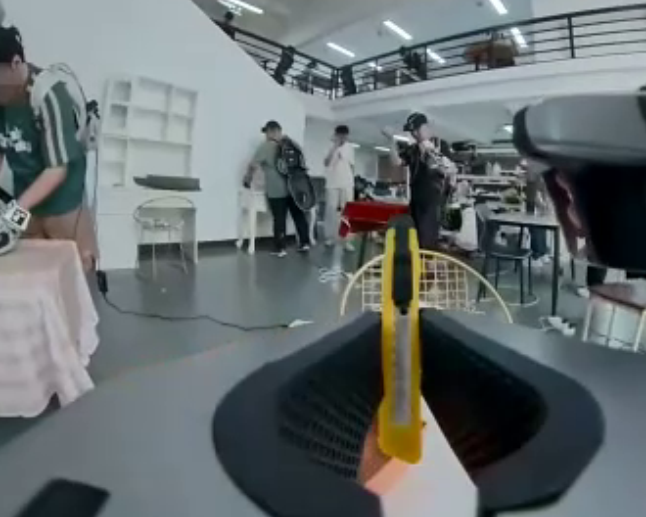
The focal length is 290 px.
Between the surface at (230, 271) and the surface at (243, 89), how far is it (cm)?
around 237 centimeters
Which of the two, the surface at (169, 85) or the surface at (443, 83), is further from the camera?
the surface at (443, 83)
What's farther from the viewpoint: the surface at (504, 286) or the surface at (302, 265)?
the surface at (302, 265)
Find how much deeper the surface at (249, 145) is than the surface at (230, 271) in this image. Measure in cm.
around 68 centimeters
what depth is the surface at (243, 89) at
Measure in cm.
around 359 centimeters
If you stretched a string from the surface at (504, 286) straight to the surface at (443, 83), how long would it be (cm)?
around 359 centimeters
